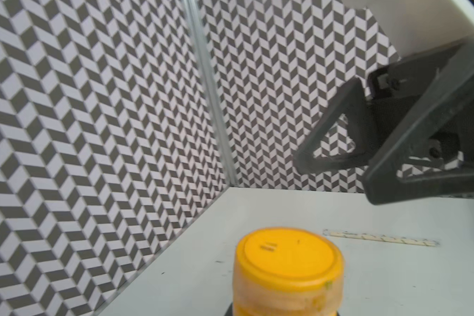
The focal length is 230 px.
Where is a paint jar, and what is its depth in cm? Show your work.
Position in the image: (289, 265)
Edges: (233, 298), (341, 298)
Apparent size = 341 − 233 = 108 px
Actual size ≈ 3.1 cm
Distance from the camera = focal length × actual size ÷ apparent size = 230 × 3.1 ÷ 108 = 6.6 cm
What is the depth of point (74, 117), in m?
0.401
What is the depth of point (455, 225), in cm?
47.9
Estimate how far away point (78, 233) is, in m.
0.412
